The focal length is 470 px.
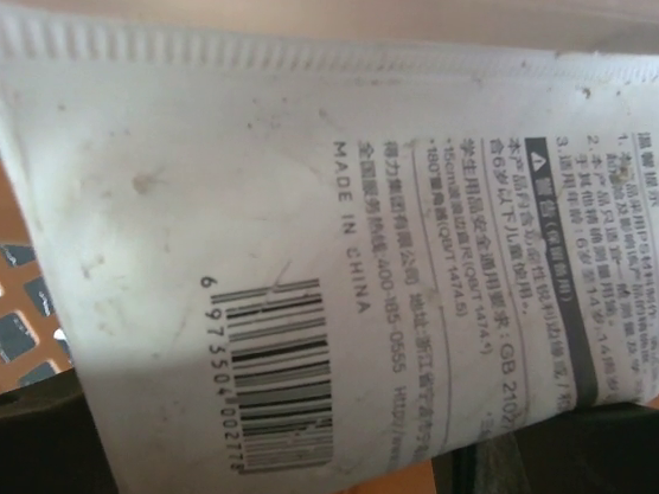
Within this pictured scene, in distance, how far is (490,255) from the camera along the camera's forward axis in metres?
0.063

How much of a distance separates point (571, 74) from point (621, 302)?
1.36 inches

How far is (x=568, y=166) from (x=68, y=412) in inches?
3.14

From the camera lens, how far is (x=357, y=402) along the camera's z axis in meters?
0.060

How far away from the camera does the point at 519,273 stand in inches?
2.51

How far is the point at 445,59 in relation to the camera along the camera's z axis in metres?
0.064

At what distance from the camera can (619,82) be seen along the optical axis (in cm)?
7.1

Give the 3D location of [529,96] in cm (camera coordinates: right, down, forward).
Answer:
(2.9, -2.2, 6.8)

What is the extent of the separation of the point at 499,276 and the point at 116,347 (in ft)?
0.165

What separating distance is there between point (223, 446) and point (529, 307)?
0.045 meters

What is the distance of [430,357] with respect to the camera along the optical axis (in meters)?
0.060

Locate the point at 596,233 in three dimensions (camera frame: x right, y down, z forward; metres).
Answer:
(0.039, -0.002, 0.067)

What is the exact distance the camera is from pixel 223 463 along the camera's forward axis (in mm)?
61

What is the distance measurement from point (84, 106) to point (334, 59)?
3.1 cm

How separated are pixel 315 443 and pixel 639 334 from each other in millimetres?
49

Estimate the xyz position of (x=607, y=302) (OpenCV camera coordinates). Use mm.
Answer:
(40, 8, 66)

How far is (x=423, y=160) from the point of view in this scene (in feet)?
0.206

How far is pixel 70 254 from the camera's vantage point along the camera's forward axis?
56 millimetres
